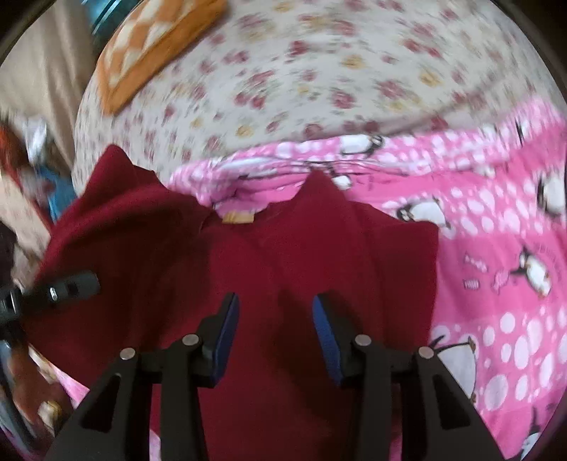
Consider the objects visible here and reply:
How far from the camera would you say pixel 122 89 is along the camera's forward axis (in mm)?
294

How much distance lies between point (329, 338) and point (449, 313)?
0.09 m

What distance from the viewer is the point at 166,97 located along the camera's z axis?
0.999 ft

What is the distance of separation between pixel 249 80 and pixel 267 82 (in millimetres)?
32

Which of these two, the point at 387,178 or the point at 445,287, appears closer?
the point at 445,287

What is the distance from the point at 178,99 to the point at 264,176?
0.783 ft

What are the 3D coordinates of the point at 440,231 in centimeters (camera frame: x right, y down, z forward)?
(14.1, -0.9, 14.4)

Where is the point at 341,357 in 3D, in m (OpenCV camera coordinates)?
(0.025, 0.043, 0.070)

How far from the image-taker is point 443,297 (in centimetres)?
11.1

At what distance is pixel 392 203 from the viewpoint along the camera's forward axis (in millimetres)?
192

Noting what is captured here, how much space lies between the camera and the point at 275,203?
0.25 metres

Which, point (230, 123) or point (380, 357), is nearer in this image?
point (380, 357)

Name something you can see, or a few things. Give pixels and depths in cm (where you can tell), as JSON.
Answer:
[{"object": "orange checked cushion", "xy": [152, 46]}, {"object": "cream floral quilt", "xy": [319, 89], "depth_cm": 21.4}, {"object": "pink penguin-print blanket", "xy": [496, 284]}]

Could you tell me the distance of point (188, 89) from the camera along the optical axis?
0.29 m

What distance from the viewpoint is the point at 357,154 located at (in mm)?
215

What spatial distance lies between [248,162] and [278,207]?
2.82 inches

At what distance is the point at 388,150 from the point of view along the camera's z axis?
196 millimetres

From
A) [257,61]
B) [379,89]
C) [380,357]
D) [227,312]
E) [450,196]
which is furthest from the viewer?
[257,61]
